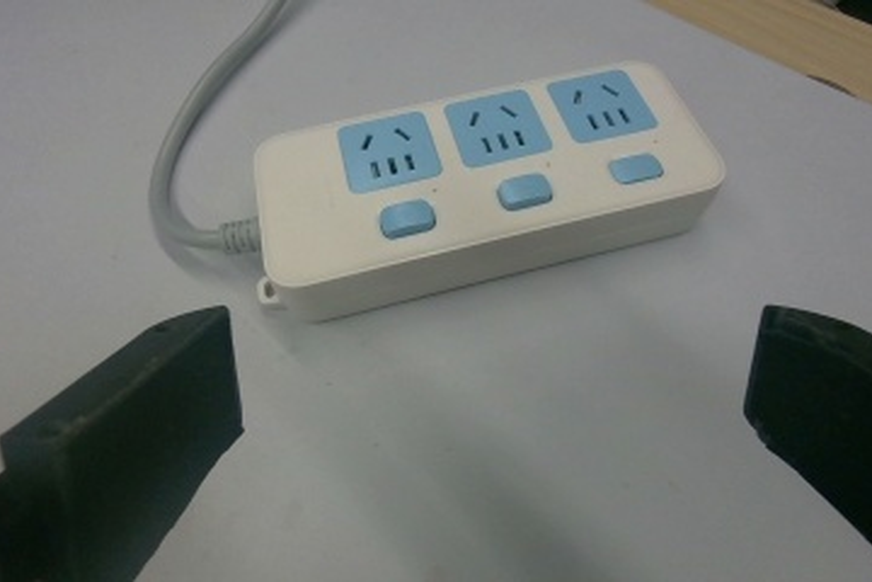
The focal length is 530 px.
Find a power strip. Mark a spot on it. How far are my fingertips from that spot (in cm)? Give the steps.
Where the fingertips would meet: pixel (486, 321), depth ~ 11.2 cm
Power strip: pixel (483, 183), depth ~ 18.6 cm
Forward = object depth - fingertip depth = 18.6 - 11.2 = 7.4 cm
Right of the fingertips ~ 0.5 cm
Down from the fingertips ~ -4.4 cm
Straight-line distance = sqrt(forward**2 + right**2 + down**2) = sqrt(7.4**2 + 0.5**2 + (-4.4)**2) = 8.6 cm
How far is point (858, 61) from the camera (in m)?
0.282
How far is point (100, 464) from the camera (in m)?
0.062
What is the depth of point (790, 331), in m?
0.081
